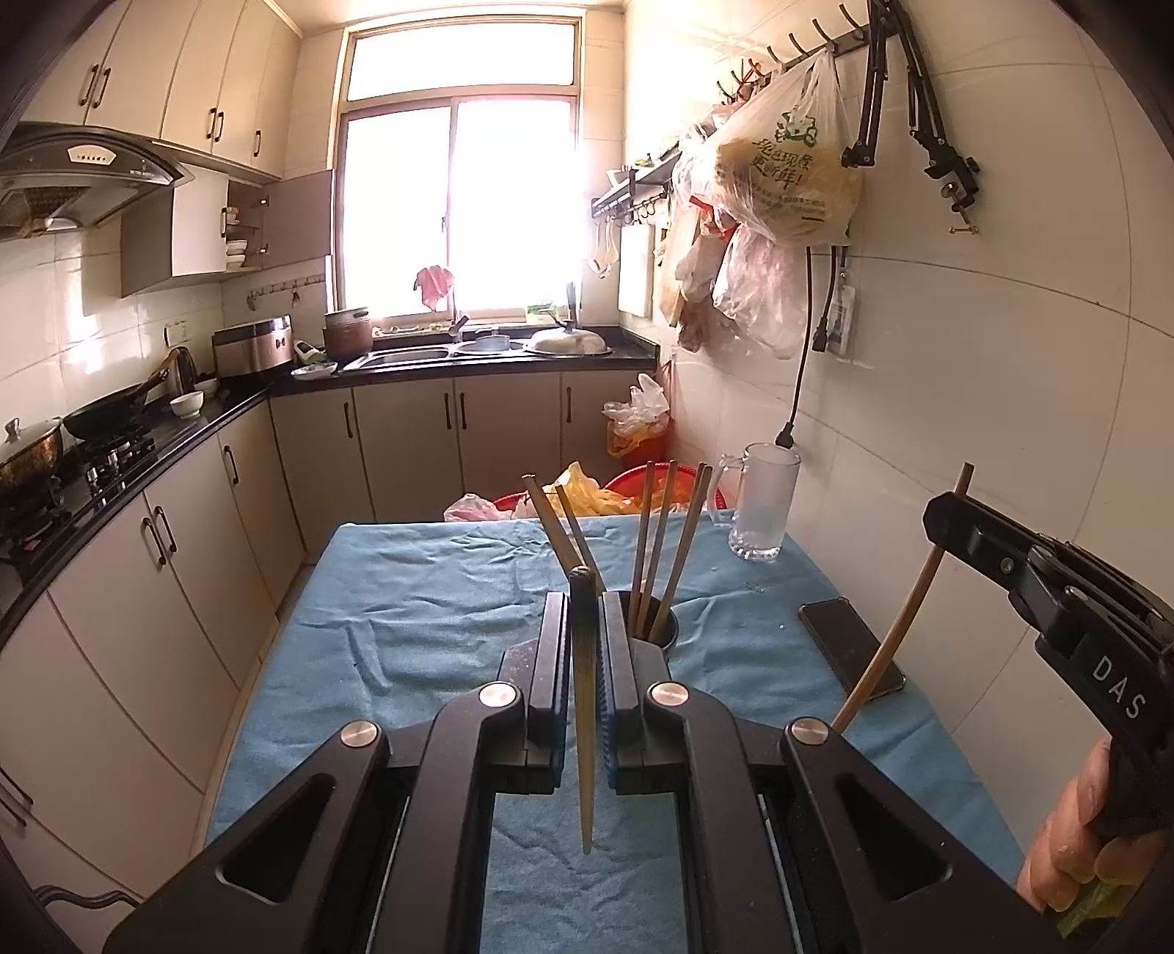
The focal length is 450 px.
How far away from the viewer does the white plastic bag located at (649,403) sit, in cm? 134.7 cm
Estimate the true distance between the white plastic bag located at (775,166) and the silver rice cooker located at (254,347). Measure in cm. 163.8 cm
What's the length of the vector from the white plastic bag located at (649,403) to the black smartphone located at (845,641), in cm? 100.6 cm
